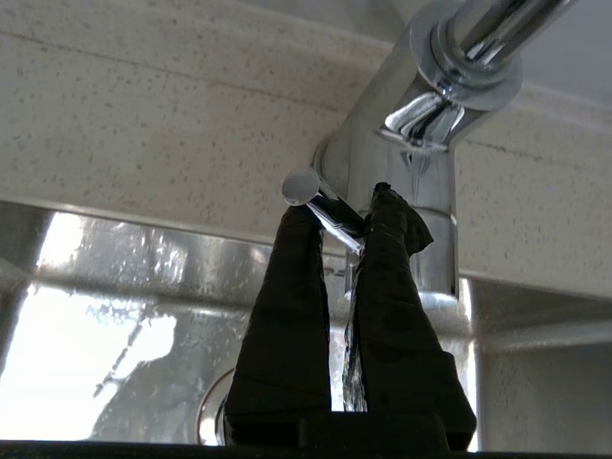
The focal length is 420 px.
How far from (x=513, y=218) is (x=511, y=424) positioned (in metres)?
0.272

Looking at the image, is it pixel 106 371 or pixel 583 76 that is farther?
pixel 106 371

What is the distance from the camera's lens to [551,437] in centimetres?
37.5

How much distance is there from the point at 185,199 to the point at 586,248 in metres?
0.238

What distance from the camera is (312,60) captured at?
22.2 cm

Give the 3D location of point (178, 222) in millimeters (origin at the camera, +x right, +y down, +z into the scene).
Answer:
(-63, -3, 206)

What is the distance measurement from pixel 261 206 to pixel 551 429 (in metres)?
0.348

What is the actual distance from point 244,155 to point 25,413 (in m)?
0.296

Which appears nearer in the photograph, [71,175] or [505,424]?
[71,175]

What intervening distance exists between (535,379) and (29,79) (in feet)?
1.512

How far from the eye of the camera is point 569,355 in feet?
1.213

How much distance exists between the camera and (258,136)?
223 millimetres

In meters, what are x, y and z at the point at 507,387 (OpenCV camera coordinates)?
(0.206, 0.163, 0.429)

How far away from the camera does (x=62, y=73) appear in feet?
0.680

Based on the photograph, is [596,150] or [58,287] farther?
[58,287]

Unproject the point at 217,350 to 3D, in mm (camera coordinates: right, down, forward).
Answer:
(-82, 114, 384)

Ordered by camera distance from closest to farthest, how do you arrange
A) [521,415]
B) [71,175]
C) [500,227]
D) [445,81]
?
[445,81], [71,175], [500,227], [521,415]

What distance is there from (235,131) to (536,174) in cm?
18.2

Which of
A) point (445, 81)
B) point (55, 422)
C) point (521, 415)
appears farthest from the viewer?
point (521, 415)

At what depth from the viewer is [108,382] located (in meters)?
0.354

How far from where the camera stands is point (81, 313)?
361mm

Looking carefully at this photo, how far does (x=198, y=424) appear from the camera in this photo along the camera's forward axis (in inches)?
14.37

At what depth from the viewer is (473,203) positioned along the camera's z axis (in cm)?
24.5
